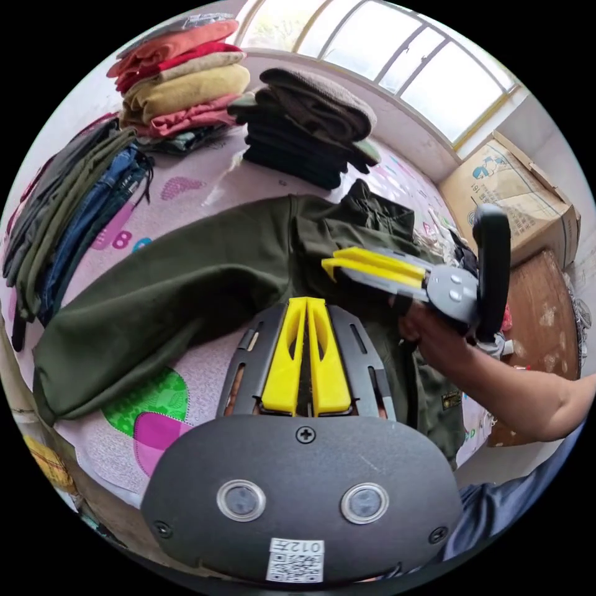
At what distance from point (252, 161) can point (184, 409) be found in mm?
590

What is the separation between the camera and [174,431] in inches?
6.42

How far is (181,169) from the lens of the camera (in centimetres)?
31.1

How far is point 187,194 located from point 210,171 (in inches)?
4.41

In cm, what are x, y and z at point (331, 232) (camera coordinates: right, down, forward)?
(5.9, -13.7, 32.5)

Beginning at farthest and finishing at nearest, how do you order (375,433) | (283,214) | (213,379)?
(283,214) > (213,379) > (375,433)

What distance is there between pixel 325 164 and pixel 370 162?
0.125 meters

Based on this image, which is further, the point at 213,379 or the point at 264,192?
the point at 264,192

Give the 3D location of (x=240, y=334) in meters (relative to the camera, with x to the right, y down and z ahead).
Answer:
(-0.092, 0.048, 0.250)

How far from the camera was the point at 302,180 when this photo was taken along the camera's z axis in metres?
0.439

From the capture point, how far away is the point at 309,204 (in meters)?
0.346

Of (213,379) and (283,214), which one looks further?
(283,214)

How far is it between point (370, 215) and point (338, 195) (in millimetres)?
120

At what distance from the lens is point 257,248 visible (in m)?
0.279

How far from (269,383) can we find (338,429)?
3.4 centimetres

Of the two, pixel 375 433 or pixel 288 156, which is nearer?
pixel 375 433

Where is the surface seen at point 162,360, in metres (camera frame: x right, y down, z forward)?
(-0.187, 0.078, 0.183)

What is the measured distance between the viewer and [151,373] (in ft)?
0.562

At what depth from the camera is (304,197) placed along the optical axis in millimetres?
344

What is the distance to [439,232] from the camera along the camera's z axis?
2.384 ft

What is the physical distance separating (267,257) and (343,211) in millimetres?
226

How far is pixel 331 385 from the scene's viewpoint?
68mm

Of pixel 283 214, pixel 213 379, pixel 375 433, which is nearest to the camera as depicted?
pixel 375 433
